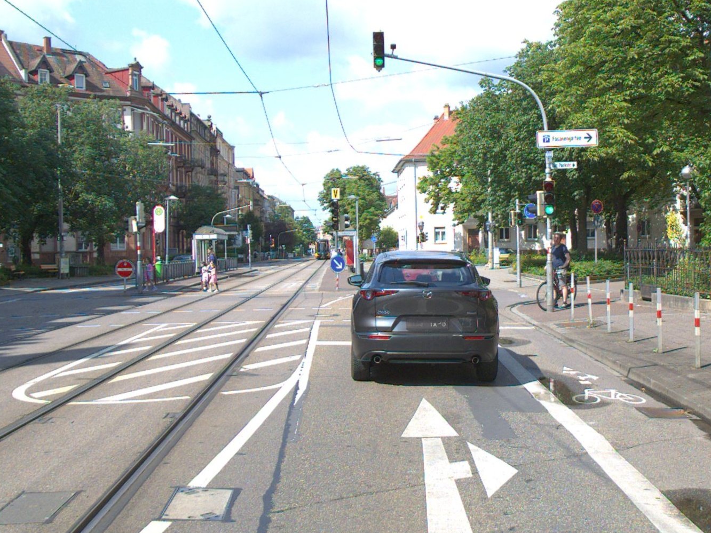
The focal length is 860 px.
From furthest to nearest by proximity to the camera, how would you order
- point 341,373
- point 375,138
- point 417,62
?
point 375,138 > point 417,62 > point 341,373

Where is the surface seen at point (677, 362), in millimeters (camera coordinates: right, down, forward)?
(4114, 1176, 10764)

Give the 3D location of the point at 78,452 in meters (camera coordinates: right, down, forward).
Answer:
(-2.09, 1.34, 6.73)

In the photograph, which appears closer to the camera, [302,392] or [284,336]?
[302,392]

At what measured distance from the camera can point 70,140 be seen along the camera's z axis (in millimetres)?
60214

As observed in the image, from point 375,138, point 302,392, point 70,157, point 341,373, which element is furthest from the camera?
point 375,138

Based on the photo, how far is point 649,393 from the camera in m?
9.49

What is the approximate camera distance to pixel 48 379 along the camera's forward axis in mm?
11006

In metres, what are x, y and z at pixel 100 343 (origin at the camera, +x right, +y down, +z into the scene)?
(-4.37, 1.27, 15.21)

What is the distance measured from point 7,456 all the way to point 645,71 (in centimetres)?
2723

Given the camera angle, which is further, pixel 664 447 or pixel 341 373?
pixel 341 373

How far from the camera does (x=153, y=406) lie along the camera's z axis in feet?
28.4

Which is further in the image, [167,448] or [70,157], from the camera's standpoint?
[70,157]

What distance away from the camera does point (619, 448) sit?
6.96 m

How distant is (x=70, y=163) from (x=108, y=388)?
147 ft

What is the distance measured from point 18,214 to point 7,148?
3769 mm

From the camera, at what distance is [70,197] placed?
193ft

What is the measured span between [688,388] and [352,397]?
3673mm

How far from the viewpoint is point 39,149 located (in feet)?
159

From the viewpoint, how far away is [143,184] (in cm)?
6439

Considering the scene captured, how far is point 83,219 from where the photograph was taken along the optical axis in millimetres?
59774

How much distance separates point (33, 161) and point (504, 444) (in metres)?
46.5

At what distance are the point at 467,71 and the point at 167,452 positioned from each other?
15.7 meters
